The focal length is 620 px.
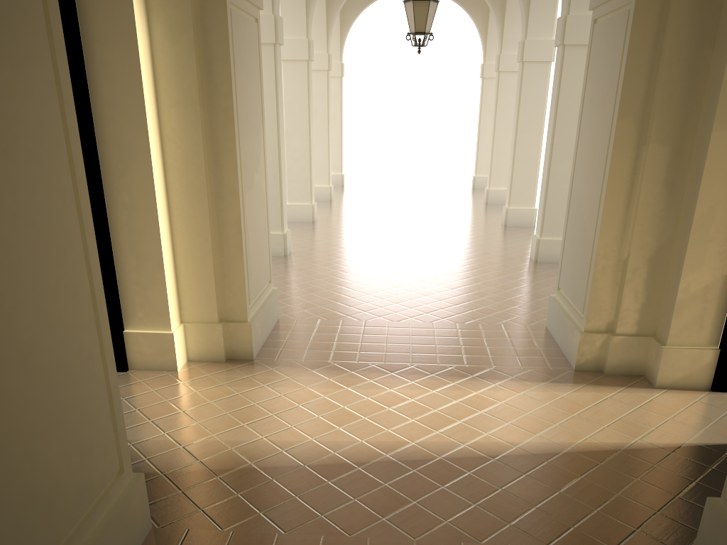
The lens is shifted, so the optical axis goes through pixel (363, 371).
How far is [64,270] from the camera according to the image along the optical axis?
10.0ft

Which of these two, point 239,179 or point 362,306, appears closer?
point 239,179

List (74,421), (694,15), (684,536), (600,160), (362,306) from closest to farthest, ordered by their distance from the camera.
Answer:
(74,421)
(684,536)
(694,15)
(600,160)
(362,306)

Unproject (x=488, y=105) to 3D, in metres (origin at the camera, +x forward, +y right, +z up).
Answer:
(21.00, 4.21, 9.00)

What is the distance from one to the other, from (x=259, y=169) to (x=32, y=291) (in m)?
4.73

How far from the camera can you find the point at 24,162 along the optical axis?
2.70 m

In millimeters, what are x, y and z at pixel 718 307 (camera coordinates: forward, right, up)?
(5992, 3418, 617)

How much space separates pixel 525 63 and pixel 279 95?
6.11m

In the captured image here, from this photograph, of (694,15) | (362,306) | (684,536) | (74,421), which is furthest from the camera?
(362,306)

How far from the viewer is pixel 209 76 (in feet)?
19.2

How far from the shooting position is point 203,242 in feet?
20.9

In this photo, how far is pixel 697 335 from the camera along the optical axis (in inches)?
241

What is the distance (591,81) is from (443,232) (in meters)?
7.58

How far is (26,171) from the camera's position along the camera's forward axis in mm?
2713

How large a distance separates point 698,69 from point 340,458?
15.2 ft

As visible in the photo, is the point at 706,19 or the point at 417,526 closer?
the point at 417,526

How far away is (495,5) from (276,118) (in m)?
9.34

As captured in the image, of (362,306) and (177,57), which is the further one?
(362,306)

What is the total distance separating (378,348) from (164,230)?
8.73 feet

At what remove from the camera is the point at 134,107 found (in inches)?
221

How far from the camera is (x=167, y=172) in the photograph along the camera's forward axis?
241 inches

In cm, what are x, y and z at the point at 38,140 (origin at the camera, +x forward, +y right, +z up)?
(280, -146, 104)

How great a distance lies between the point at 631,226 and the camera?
612 centimetres
